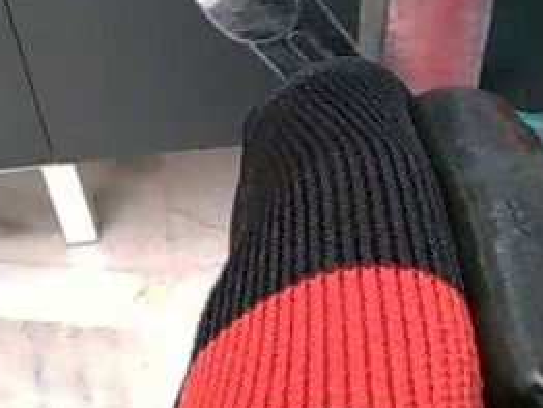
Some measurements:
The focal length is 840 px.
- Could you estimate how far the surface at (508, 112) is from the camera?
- I'd say 9.5 centimetres.
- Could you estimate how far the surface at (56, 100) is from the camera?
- I'd say 77.4 centimetres.
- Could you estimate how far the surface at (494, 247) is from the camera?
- I'd say 6.7 centimetres.
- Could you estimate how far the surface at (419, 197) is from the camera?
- I'd say 6.8 centimetres.
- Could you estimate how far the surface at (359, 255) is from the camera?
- I'd say 6.2 centimetres.
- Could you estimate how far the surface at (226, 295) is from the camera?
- I'd say 6.6 centimetres.
